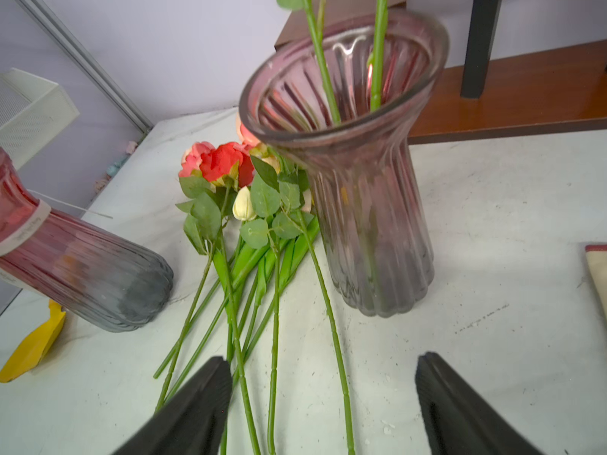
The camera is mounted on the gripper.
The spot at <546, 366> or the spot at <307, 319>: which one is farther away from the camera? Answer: spot at <307, 319>
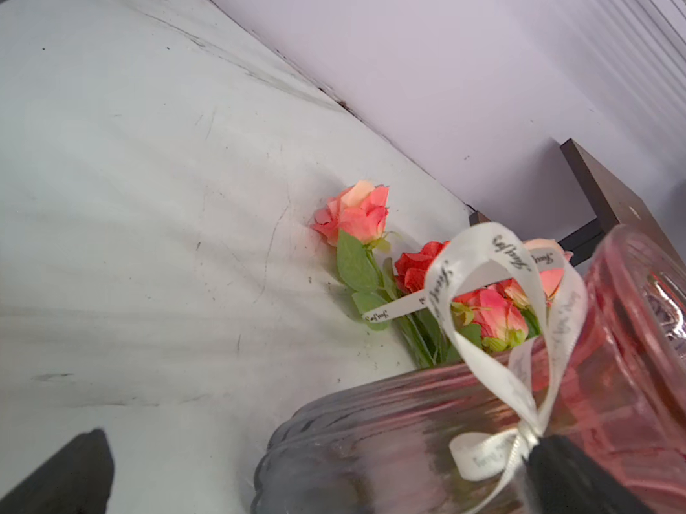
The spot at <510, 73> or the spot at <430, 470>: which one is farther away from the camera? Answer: spot at <510, 73>
